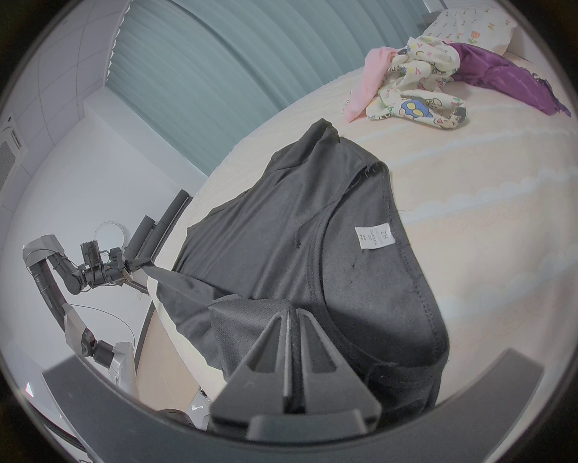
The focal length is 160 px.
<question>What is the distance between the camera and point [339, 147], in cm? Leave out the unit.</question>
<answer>21.0</answer>
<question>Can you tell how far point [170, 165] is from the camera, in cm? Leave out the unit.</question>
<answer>190.4</answer>
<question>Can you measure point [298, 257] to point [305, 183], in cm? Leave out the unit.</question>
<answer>10.2</answer>
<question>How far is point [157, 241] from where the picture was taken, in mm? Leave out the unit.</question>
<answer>1780</answer>
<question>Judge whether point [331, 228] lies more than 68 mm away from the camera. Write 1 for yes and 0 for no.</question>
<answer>1</answer>
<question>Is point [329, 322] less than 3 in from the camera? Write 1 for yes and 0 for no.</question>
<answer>0</answer>
